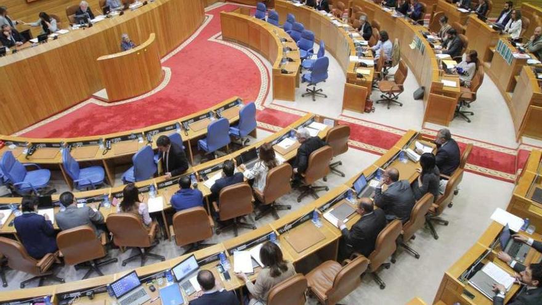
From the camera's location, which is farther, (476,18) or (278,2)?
(278,2)

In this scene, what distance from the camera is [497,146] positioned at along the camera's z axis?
7504 millimetres

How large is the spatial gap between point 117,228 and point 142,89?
5881mm

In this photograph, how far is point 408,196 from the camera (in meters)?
4.88

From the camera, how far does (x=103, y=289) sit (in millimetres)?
4051

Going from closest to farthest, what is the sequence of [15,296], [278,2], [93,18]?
1. [15,296]
2. [93,18]
3. [278,2]

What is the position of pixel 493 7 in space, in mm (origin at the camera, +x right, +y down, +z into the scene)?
(8720, -5708, 14961)

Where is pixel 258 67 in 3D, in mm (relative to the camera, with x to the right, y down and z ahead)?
(-375, -2522, 11305)

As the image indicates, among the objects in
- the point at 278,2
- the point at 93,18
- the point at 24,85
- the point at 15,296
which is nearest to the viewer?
the point at 15,296

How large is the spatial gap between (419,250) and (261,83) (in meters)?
6.36

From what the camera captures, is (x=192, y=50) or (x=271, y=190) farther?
(x=192, y=50)

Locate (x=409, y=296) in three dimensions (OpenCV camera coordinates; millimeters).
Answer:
(1747, 1821, 4812)

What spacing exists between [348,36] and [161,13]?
5695 millimetres

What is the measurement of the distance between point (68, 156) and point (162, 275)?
3095mm

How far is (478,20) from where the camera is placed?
1115 centimetres

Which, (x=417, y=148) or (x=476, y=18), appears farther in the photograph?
(x=476, y=18)

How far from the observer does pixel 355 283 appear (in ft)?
14.0

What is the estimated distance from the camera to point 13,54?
827 cm

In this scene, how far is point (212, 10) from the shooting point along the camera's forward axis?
16.5m

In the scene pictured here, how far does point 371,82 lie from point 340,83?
69.5 inches

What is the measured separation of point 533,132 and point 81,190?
850 centimetres

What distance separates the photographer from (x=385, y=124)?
8.35 metres

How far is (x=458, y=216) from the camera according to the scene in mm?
5973
